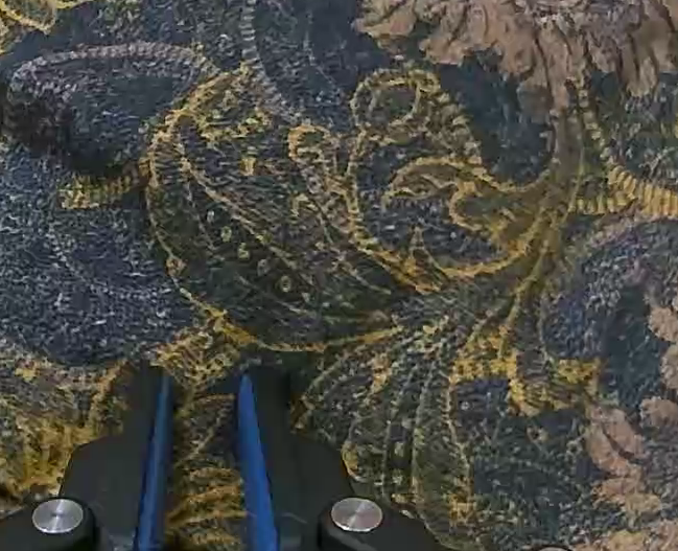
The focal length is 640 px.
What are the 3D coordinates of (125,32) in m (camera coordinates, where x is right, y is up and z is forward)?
(-0.049, 0.057, 0.138)

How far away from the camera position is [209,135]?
12.6 centimetres

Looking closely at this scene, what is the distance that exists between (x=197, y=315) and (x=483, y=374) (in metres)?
0.053

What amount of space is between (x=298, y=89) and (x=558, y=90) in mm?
65

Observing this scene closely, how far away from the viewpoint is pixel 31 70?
4.96 inches

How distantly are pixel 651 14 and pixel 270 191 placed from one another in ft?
0.402

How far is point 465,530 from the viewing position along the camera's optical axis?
0.340ft

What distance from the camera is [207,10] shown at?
0.473 ft

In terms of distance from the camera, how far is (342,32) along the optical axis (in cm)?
14.5

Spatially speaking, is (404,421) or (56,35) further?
(56,35)

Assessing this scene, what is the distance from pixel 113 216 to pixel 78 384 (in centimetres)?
3.4

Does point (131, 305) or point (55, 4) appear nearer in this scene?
point (131, 305)

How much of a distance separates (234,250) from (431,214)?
39 millimetres

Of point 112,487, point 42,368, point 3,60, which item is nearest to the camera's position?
point 112,487

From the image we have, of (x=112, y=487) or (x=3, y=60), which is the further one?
(x=3, y=60)

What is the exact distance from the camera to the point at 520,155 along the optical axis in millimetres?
137

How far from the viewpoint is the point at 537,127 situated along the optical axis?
0.466 feet

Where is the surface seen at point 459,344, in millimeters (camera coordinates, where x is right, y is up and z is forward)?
(23, -13, 118)

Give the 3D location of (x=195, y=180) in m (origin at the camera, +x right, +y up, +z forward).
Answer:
(-0.027, 0.018, 0.121)

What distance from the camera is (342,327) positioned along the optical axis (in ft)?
0.387

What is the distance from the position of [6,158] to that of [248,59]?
5.8 cm

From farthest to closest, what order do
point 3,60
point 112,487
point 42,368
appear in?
point 3,60 → point 42,368 → point 112,487

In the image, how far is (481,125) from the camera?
0.139 m
